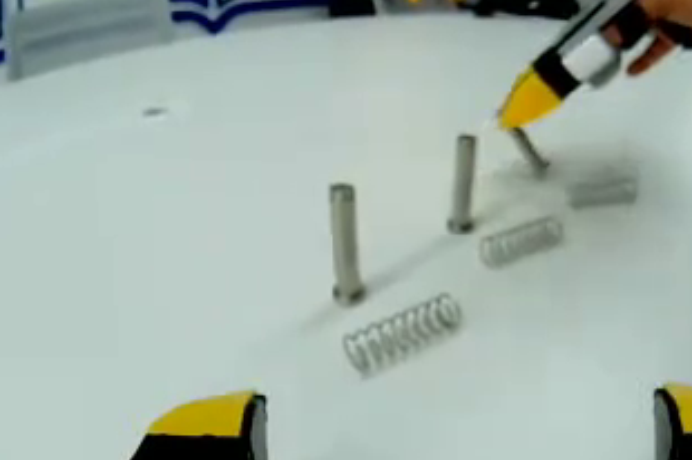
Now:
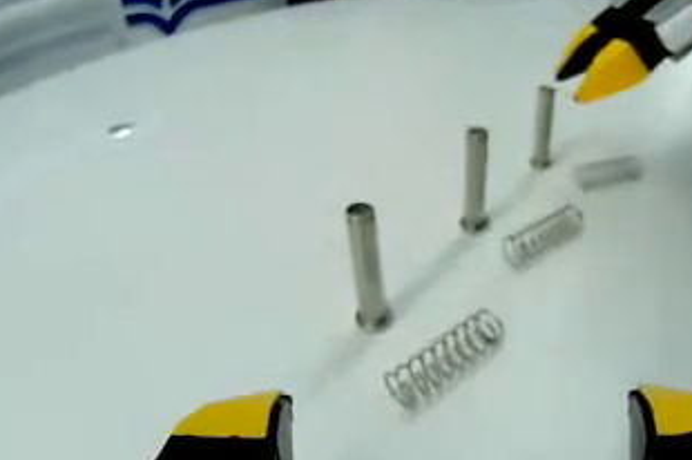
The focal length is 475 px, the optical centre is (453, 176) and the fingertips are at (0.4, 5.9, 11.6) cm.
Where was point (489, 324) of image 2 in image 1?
[448, 308]
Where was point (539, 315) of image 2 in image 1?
[507, 309]
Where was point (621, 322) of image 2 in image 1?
[587, 324]
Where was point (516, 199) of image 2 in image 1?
[504, 207]
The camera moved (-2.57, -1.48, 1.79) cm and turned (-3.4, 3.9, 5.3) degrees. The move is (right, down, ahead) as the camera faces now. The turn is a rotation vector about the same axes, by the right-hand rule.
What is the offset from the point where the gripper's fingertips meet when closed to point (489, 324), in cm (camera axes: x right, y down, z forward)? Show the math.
Same point in image 1: (448, 308)
Lens distortion: small
With the camera's turn undone = (448, 308) rotated by (3.4, -3.9, -5.3) degrees = (427, 280)
Parallax in x = 427 - 489 = -62 px
Pixels from centre = 427 - 453 = -26 px
Depth = (focal length × move right - pixels from centre × move ahead) / parallax = (475 × (-2.57) - (-26) × 1.79) / (-62) = (-1220.75 - (-46.54)) / (-62) = -1174.21 / (-62) = 18.9 cm
Right of the camera ≈ 1.5 cm
Down from the camera ≈ 6.1 cm
Offset = (right, down, depth) - fingertips = (1.5, 6.1, 18.9) - (0.4, 5.9, 11.6) = (1.1, 0.2, 7.3) cm
If I closed now, would that point be between the fingertips? no
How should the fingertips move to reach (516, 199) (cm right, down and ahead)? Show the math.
Same point in image 1: (504, 207)
Lens distortion: small
With the camera's turn undone = (504, 207) rotated by (3.4, -3.9, -5.3) degrees = (473, 175)
Parallax in x = 473 - 516 = -43 px
Pixels from centre = 473 - 453 = 20 px
Depth = (focal length × move right - pixels from centre × move ahead) / parallax = (475 × (-2.57) - 20 × 1.79) / (-43) = (-1220.75 - 35.8) / (-43) = -1256.55 / (-43) = 29.2 cm
Right of the camera = (x - centre x) × depth / focal length = (516 - 453) × 29.2 / 475 = 3.9 cm
Down from the camera = (y - centre y) × depth / focal length = (199 - 176) × 29.2 / 475 = 1.4 cm
Offset = (right, down, depth) - fingertips = (3.9, 1.4, 29.2) - (0.4, 5.9, 11.6) = (3.5, -4.5, 17.6) cm
If I closed now, would that point be between the fingertips? no
